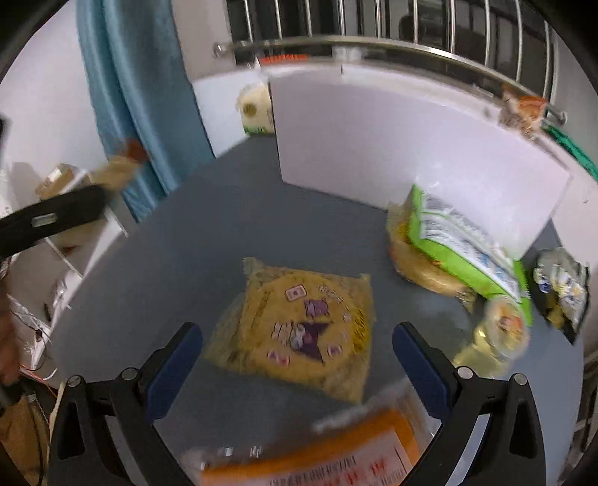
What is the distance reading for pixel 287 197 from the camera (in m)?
0.233

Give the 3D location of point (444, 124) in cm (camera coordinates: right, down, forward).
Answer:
(10.9, -9.8, 12.0)

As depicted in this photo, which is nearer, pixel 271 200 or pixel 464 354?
pixel 464 354

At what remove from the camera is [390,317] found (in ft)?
0.478

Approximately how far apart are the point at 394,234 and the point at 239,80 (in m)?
0.487

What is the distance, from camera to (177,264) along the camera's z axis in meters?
0.191

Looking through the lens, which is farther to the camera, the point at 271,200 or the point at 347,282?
the point at 271,200

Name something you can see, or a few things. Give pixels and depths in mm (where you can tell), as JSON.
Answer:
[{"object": "green bag", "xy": [460, 243], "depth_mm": 131}, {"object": "yellow snack packet", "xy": [299, 329], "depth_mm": 130}, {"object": "dark packet", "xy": [561, 292]}, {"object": "jelly cup", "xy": [505, 325]}, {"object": "orange packet", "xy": [318, 456]}]

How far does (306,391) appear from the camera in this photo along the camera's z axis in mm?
122

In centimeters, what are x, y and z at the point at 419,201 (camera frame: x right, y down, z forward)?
(10.0, -4.6, 16.0)

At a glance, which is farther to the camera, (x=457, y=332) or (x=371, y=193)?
(x=371, y=193)

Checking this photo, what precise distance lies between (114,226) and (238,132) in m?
0.669

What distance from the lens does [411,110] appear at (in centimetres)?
12.7

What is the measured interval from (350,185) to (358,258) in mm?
77

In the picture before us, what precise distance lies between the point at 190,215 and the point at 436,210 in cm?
23.9

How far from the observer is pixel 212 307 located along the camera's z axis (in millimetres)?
162

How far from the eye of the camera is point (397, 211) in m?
0.188

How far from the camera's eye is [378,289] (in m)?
0.160
